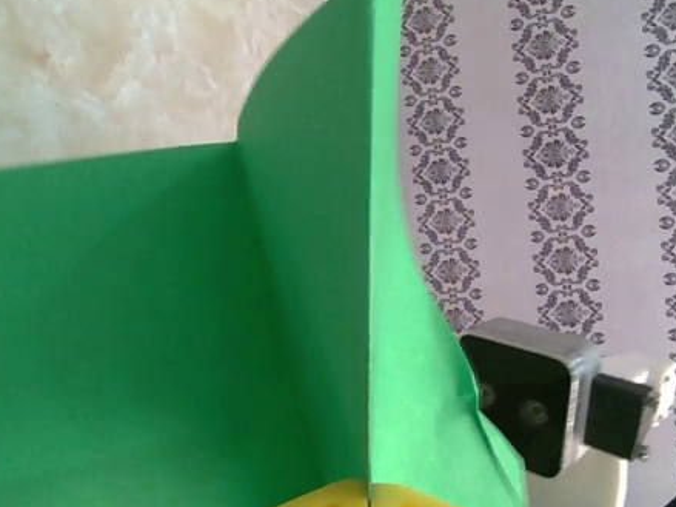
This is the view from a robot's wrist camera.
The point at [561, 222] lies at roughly 675 millimetres from the camera.
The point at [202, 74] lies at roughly 444 millimetres from the camera.
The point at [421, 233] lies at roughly 741 millimetres from the camera.
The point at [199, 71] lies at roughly 442 millimetres from the camera.
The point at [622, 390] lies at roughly 166 millimetres from the camera.
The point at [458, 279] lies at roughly 728 millimetres from the camera.
